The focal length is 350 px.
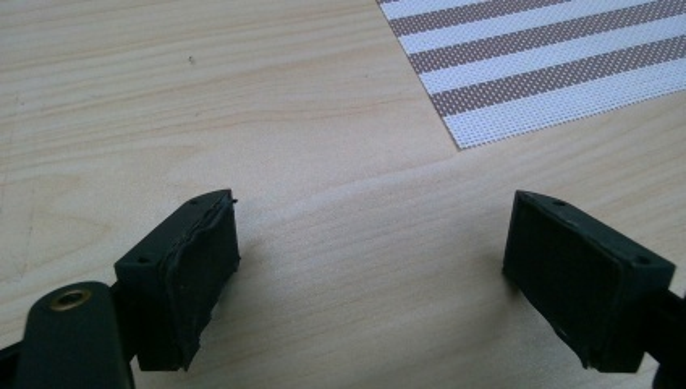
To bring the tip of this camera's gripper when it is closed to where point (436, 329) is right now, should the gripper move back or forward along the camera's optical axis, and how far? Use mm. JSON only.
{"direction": "back", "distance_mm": 20}

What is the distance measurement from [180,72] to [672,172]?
181 mm

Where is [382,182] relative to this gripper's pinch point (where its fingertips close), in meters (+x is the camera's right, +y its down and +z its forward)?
(0.003, -0.012, 0.002)

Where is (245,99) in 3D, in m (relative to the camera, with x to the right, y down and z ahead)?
(-0.037, -0.036, 0.132)

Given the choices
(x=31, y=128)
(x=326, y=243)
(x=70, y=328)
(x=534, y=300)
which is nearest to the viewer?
(x=70, y=328)

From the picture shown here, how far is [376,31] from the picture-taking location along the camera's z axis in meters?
0.150

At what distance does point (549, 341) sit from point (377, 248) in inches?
2.02

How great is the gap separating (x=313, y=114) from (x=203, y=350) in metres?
0.084

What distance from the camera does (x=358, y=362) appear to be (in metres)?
0.090

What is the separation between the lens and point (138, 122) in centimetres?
12.7

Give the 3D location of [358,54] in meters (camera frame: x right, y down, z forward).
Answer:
(0.006, -0.058, 0.144)

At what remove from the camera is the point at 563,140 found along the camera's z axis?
4.85 inches

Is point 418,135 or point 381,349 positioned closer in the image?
point 381,349

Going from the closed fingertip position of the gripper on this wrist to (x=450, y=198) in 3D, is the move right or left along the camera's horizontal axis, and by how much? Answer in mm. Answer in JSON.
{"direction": "right", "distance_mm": 25}

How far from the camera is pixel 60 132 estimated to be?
4.93 inches

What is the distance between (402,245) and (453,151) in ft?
0.130

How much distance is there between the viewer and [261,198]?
0.369 feet

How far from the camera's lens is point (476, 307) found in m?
0.097

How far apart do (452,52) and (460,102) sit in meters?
0.027

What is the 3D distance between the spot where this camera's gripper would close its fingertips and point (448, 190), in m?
0.026

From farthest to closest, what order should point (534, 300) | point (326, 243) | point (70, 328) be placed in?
point (326, 243)
point (534, 300)
point (70, 328)

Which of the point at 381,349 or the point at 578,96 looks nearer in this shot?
the point at 381,349

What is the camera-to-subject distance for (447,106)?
130 millimetres

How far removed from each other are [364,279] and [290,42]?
4.07 inches

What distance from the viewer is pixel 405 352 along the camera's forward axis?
0.299 feet

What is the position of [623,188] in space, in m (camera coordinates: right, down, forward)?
(0.092, -0.002, 0.114)

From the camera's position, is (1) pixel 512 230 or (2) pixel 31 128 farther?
(2) pixel 31 128
